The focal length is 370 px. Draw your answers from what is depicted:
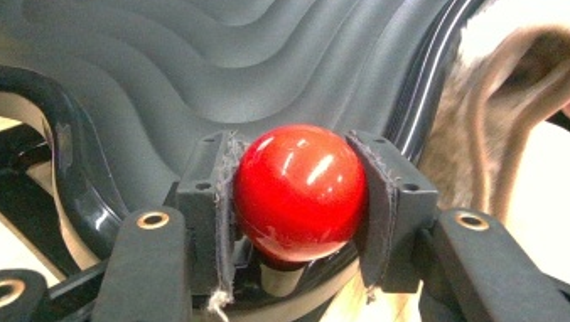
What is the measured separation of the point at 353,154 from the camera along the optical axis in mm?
92

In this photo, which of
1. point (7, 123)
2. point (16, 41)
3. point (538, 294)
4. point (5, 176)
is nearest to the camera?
point (538, 294)

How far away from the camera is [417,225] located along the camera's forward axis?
3.11 inches

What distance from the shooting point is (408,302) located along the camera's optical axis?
0.793 feet

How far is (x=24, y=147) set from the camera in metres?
0.277

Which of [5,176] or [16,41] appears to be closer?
[16,41]

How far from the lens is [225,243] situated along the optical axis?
0.251 ft

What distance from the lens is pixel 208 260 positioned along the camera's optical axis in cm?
7.6

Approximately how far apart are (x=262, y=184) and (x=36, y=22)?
0.657 ft

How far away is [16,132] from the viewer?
289 mm

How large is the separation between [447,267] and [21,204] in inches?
10.44

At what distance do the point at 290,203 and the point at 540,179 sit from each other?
39.9 cm

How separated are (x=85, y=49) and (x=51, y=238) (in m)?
0.120

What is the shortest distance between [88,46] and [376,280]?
0.614 feet

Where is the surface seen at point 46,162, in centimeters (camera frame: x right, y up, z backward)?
(-18.6, -0.1, -27.0)

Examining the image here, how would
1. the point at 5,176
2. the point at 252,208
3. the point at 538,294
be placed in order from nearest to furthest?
the point at 538,294 → the point at 252,208 → the point at 5,176

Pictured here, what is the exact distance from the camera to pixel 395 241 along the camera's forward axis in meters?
0.080

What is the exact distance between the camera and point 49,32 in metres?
0.194

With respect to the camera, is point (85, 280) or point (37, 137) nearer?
point (85, 280)

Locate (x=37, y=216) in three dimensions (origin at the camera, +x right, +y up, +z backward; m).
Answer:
(-0.163, -0.037, -0.230)

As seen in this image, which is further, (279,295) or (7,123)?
(7,123)

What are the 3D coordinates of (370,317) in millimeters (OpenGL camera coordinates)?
(51, -94, -227)

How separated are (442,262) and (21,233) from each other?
0.244 meters
